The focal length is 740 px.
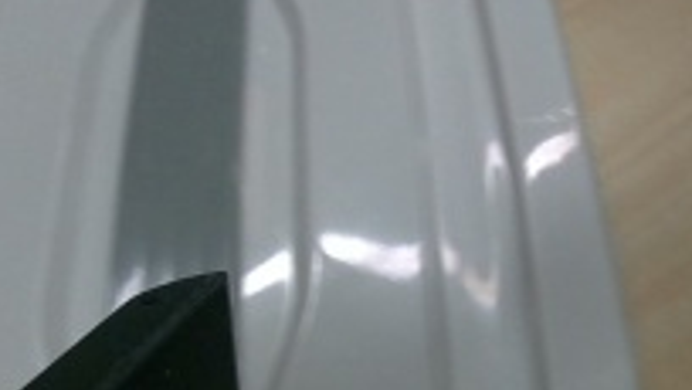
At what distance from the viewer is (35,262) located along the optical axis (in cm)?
17.1

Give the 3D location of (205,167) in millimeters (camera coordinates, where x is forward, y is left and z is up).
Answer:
(178, 31, 6)

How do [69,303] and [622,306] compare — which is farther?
[69,303]

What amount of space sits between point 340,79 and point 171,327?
115 millimetres

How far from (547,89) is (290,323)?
0.268ft

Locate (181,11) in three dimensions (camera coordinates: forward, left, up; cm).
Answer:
(20.6, 4.1, 4.7)

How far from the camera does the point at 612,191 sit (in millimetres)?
160

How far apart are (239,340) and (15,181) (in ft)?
0.226

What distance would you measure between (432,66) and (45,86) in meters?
0.096

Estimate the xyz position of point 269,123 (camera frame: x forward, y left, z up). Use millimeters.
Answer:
(182, 17, 17)

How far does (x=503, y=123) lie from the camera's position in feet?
0.565

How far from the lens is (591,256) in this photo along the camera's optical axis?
15.1cm

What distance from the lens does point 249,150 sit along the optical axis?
17.9cm

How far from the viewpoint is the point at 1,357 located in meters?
0.160

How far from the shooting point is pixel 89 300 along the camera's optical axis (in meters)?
0.164

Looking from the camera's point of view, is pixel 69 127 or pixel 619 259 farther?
pixel 69 127

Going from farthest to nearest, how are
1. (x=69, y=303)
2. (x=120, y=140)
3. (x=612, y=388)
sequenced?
(x=120, y=140)
(x=69, y=303)
(x=612, y=388)

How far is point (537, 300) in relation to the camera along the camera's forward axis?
0.148 meters

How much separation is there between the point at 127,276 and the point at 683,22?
0.149 m

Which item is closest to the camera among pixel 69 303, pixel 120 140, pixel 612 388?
pixel 612 388

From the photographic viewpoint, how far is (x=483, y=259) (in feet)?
0.508

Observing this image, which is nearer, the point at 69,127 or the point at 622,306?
the point at 622,306

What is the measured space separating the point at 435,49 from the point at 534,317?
7.6 centimetres
